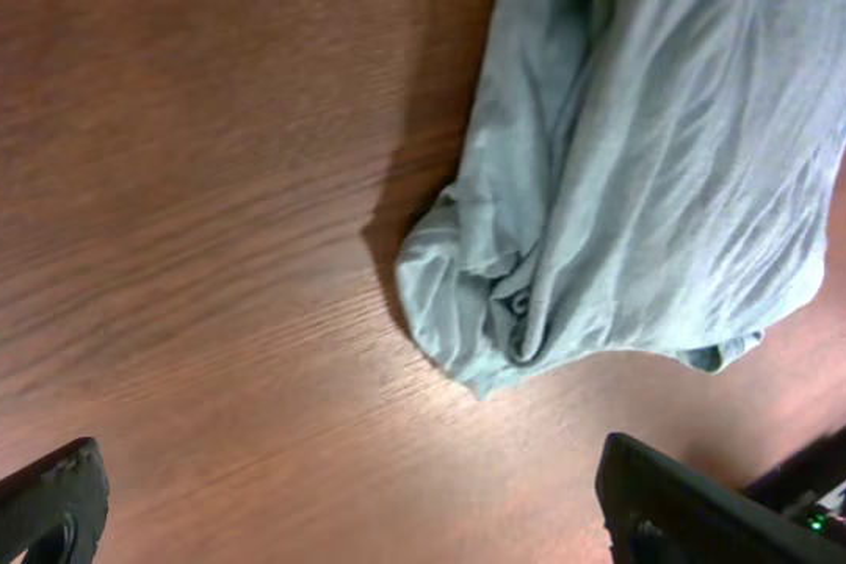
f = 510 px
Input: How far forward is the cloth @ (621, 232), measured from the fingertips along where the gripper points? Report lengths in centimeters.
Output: About 10.3 cm.
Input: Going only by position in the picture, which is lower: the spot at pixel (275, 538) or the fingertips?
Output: The spot at pixel (275, 538).
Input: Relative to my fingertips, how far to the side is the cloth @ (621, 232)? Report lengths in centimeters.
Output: Right: 9.7 cm.
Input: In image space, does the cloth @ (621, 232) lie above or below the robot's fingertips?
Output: Above.
